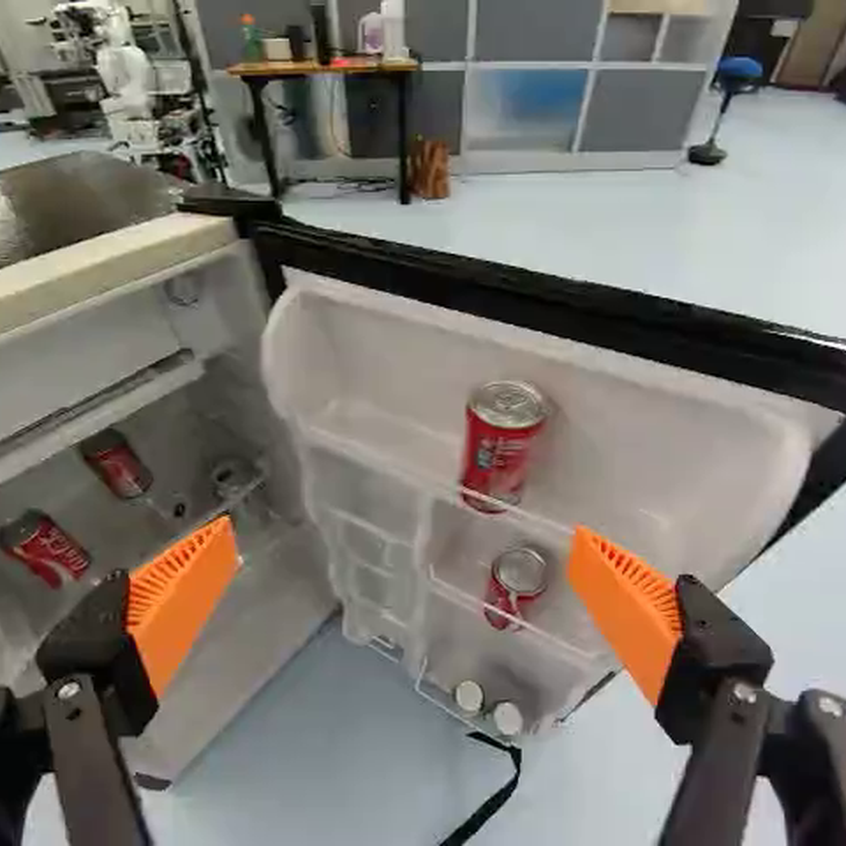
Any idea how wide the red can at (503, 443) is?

roughly 1.9in

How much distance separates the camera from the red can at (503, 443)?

About 11.9in.

